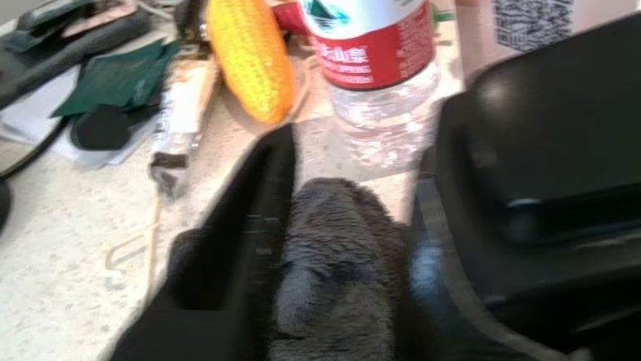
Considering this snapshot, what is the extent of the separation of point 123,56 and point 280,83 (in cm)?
17.1

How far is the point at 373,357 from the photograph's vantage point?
20.4 centimetres

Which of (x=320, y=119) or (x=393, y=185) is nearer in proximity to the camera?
(x=393, y=185)

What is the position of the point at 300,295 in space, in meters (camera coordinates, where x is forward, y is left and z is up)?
(0.206, 0.007, -0.043)

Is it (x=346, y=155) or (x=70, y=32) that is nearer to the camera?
(x=346, y=155)

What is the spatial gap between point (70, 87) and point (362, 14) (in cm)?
32.2

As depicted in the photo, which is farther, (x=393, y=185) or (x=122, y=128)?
(x=122, y=128)

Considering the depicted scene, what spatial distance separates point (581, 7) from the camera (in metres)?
0.221

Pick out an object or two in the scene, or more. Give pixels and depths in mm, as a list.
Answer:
- corn cob (252, 54): 370 mm

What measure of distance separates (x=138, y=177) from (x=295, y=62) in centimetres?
13.5

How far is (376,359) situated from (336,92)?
5.54 inches

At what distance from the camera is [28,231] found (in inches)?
14.34

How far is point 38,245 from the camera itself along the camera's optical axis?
35.1 cm

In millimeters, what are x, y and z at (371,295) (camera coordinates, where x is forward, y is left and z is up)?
(215, -20, -46)

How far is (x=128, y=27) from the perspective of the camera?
0.512 m

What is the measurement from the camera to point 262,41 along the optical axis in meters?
0.374

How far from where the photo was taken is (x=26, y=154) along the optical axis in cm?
41.7

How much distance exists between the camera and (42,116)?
0.453m
